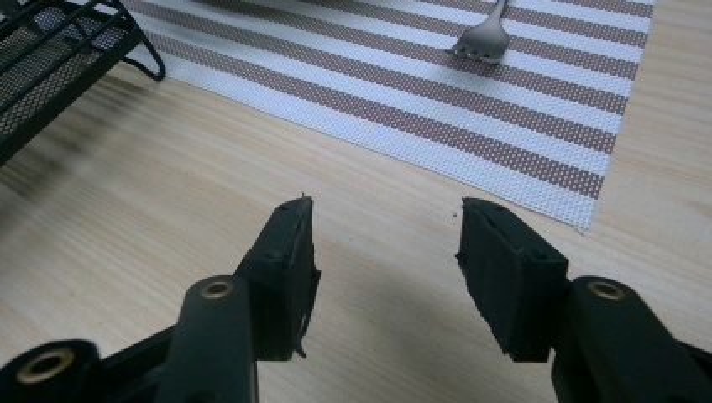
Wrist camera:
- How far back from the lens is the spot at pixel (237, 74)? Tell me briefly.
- The spot at pixel (237, 74) has a depth from the camera of 196 mm.
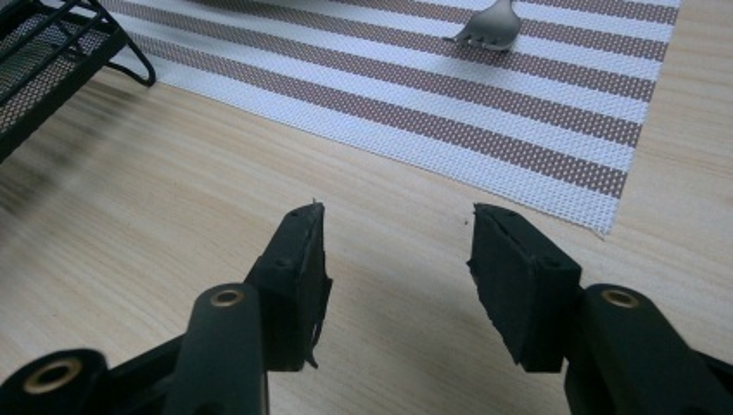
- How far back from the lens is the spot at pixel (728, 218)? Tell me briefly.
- The spot at pixel (728, 218) has a depth from the camera of 117 mm.
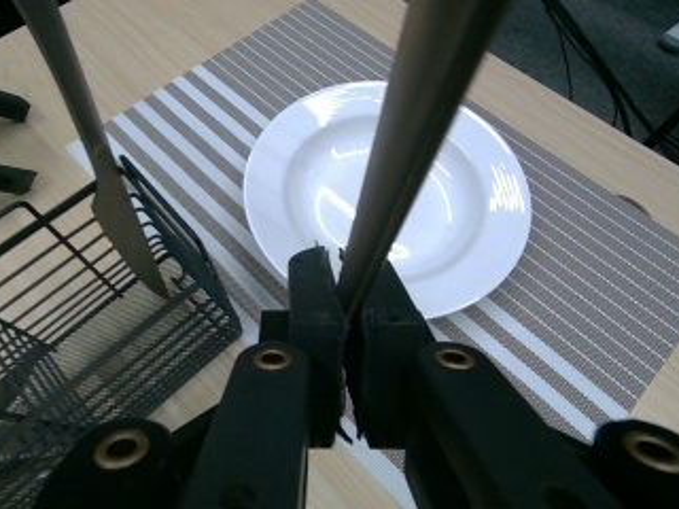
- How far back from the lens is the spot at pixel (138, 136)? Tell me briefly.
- The spot at pixel (138, 136) has a depth from the camera of 392 mm.
